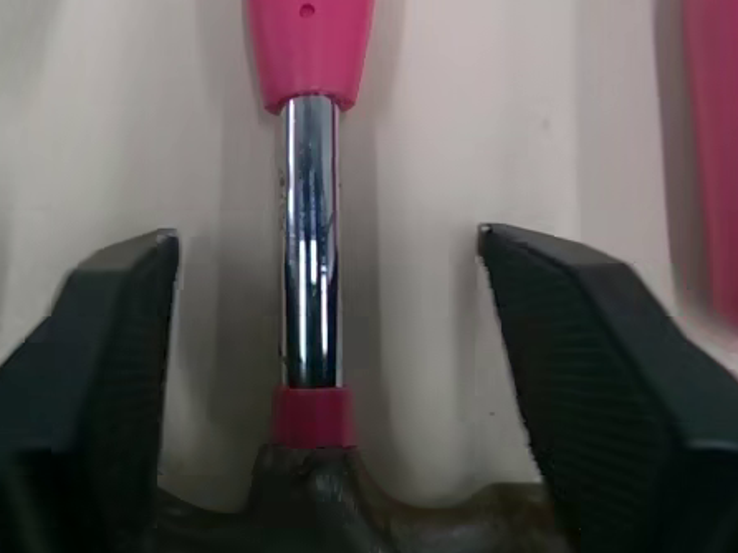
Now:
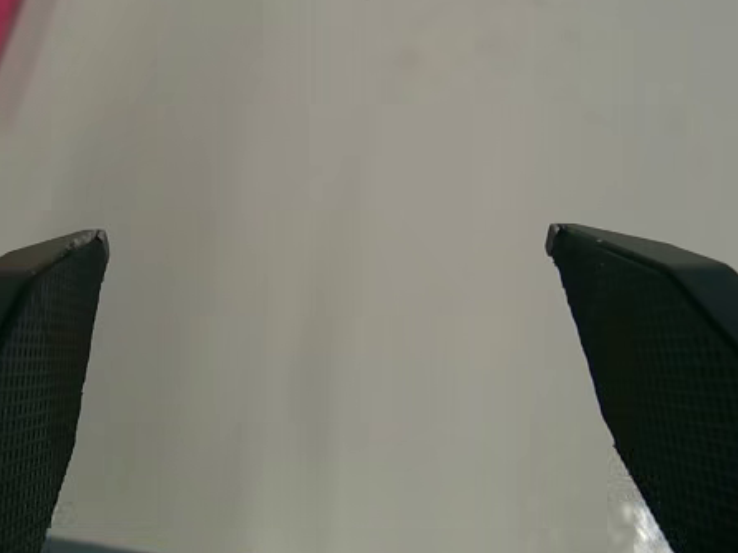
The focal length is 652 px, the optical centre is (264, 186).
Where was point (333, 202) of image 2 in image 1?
out of view
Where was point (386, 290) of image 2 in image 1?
out of view
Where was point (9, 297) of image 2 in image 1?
on the gripper
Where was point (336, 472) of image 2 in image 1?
out of view
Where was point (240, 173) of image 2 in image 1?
out of view
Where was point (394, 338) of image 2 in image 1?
out of view
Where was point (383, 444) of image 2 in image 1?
out of view
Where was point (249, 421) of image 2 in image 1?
out of view
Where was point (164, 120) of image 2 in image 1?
out of view
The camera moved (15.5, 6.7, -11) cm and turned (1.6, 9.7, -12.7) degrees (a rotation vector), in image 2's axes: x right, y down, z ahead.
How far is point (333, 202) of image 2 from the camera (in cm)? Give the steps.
Same point in image 1: out of view, so can't triangulate
Estimated depth ≈ 23.4 cm
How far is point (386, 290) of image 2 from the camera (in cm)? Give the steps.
Same point in image 1: out of view, so can't triangulate
Estimated depth ≈ 22.8 cm
